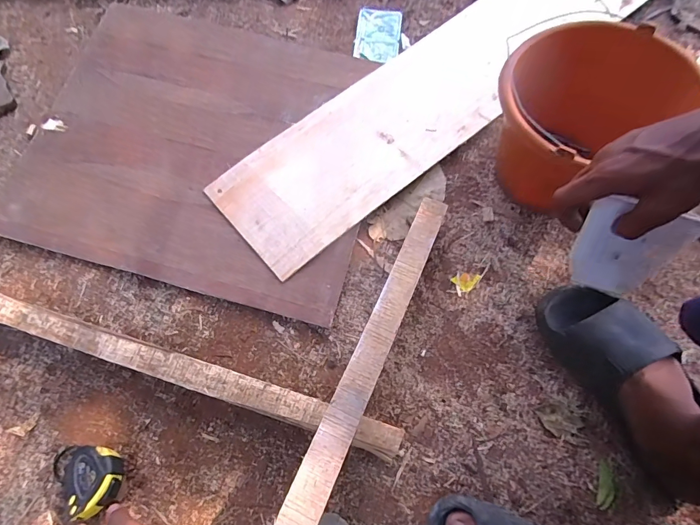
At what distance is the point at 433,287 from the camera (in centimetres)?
60.7

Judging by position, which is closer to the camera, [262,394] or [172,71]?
[262,394]

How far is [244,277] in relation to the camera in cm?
57.5

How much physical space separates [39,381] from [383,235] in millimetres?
554

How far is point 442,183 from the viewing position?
2.241 ft

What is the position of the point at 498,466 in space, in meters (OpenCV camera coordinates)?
(0.188, 0.264, 0.510)

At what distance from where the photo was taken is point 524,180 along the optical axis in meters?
0.69

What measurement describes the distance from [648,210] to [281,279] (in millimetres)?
418

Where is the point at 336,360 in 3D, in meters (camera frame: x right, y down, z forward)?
(-0.022, 0.142, 0.554)

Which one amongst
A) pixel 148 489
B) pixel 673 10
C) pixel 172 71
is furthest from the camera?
pixel 673 10

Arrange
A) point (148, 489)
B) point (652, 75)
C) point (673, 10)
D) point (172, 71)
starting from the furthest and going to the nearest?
1. point (673, 10)
2. point (172, 71)
3. point (652, 75)
4. point (148, 489)

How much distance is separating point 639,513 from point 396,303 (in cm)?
39.1

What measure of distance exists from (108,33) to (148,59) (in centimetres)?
10.3

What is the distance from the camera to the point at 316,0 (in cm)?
83.1

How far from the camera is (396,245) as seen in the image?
2.088 feet

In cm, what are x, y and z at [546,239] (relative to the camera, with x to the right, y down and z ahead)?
(30.0, -3.2, 65.0)

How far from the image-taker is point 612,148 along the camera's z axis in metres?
0.38

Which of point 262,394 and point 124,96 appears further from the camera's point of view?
point 124,96

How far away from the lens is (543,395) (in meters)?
0.55

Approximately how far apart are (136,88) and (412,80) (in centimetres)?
49.9

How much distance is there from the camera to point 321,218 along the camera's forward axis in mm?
617

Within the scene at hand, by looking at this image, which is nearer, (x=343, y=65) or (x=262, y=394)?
(x=262, y=394)

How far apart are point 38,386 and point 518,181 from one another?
2.632 feet
